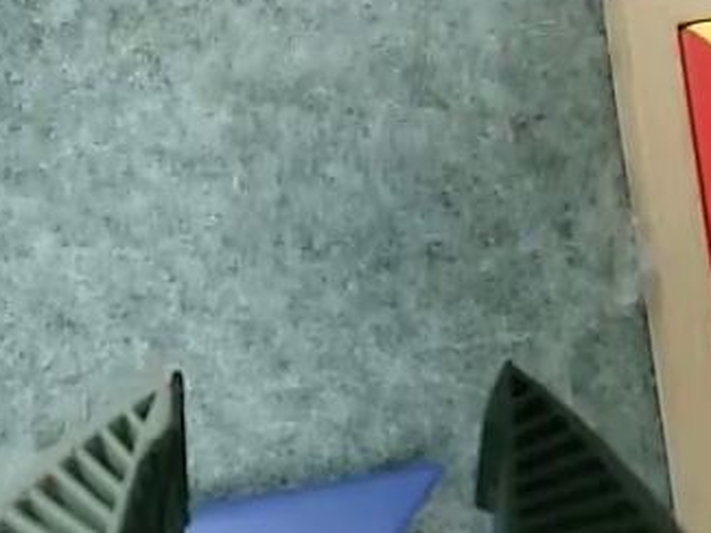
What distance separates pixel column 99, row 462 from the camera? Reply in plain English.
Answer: It's about 0.110 metres away.
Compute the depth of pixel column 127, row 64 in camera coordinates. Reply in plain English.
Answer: It's roughly 0.195 metres from the lens.
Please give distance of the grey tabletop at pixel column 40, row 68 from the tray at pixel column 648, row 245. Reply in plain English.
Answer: It comes to 0.123 metres.
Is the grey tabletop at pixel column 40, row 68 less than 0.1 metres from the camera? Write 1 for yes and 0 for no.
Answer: 0
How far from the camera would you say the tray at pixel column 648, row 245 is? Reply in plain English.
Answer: Approximately 0.190 metres.
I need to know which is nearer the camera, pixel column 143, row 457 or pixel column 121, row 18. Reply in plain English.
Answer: Going with pixel column 143, row 457.
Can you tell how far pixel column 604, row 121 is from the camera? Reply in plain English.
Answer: Approximately 0.196 metres.
